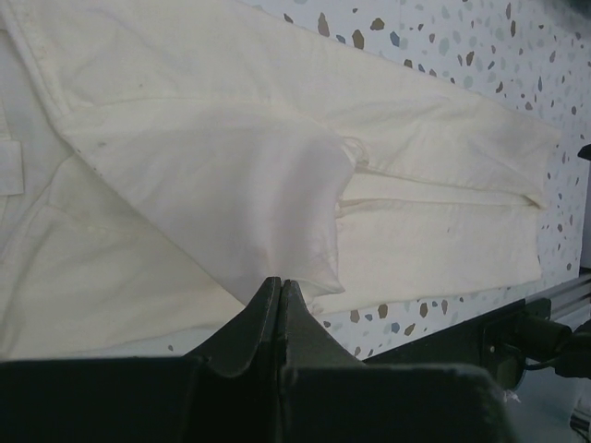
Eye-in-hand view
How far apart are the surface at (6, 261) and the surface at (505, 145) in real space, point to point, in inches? 21.7 in
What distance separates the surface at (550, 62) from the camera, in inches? 21.0 in
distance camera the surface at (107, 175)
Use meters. 0.223 m
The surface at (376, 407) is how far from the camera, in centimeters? 3.1 cm
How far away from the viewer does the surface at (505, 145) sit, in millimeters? 491 mm
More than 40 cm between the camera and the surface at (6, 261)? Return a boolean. False
